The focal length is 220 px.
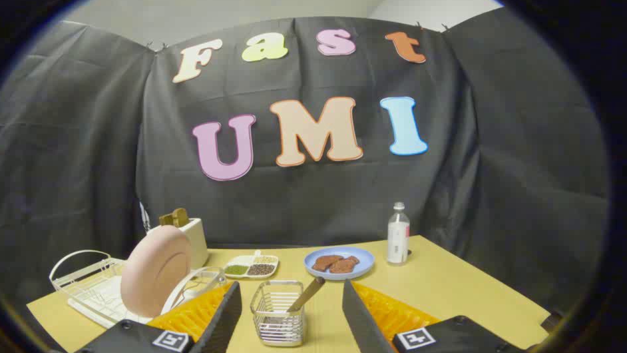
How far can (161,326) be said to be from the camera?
0.06 metres

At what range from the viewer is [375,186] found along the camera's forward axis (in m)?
0.87

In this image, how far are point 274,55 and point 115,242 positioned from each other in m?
1.32

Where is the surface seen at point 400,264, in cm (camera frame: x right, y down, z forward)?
(25.1, 27.3, 53.3)

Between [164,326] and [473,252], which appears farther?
[473,252]

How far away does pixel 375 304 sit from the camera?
0.10m

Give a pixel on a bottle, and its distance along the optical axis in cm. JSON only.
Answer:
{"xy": [398, 234], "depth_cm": 53.8}

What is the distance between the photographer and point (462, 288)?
355mm

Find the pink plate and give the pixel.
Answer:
[155,270]

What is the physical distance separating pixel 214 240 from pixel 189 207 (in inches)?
8.57

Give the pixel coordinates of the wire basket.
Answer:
[279, 321]

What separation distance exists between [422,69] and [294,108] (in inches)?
27.94

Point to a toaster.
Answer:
(190, 232)

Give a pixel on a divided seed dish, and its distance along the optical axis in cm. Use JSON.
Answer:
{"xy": [252, 266], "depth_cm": 56.8}

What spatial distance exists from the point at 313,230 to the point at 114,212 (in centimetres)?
97.6

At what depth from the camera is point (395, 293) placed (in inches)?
15.43

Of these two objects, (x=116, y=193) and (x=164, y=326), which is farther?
(x=116, y=193)

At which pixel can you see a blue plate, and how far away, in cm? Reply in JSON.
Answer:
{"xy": [339, 262], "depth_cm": 56.3}

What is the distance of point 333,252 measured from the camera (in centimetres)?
64.6

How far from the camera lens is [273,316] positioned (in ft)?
0.78

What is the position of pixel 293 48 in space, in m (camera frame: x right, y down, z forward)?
(-0.084, -0.768, 0.949)

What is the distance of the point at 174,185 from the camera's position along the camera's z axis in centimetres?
91.0

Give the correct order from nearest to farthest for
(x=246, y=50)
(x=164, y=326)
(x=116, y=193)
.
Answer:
1. (x=164, y=326)
2. (x=116, y=193)
3. (x=246, y=50)
